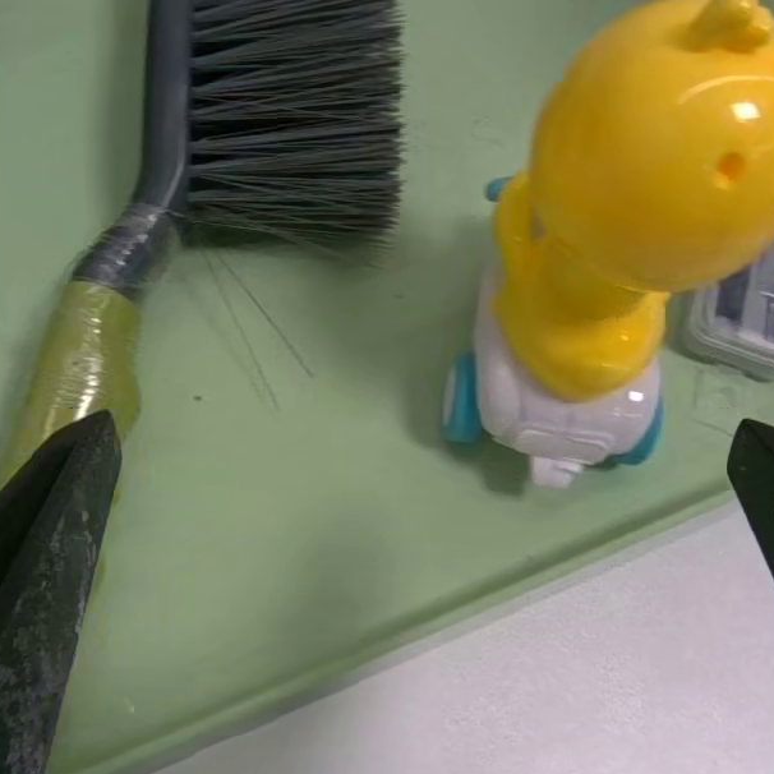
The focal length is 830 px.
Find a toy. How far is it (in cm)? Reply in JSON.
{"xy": [650, 199], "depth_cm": 14.6}
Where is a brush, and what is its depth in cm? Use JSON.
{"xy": [271, 72], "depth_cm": 22.4}
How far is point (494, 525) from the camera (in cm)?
22.8
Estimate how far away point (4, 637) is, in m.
0.080
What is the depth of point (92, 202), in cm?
25.4
